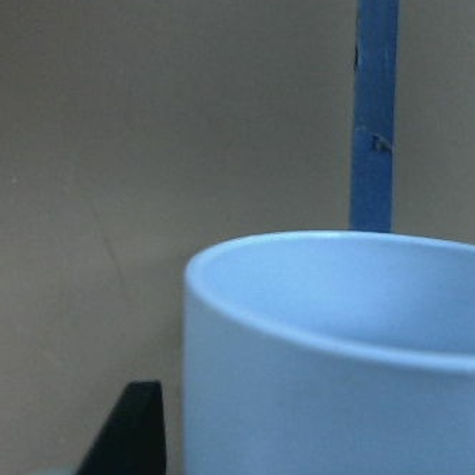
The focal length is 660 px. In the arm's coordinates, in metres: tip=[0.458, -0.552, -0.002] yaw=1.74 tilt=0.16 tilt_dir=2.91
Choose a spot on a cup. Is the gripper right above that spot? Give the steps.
Cup: at (364, 364)
Going straight down, the gripper lands at: (361, 392)
Error right in the picture: about -0.006 m
Error up in the picture: about 0.020 m
Picture right, in the arm's axes = (cos(yaw), sin(yaw)) = (cos(1.74), sin(1.74)) = (-0.168, 0.986)
Picture up, in the arm's axes = (-sin(yaw), cos(yaw)) = (-0.986, -0.168)
Move = error right * picture right + error up * picture up = -0.006 * (-0.168, 0.986) + 0.020 * (-0.986, -0.168) = (-0.019, -0.009) m
Target = tip + move = (0.458, -0.552) + (-0.019, -0.009) = (0.439, -0.561) m
Length of the move = sqrt((-0.019)^2 + (-0.009)^2) = 0.021 m
Lined up (within 0.02 m)? 0.021 >= 0.02, so no
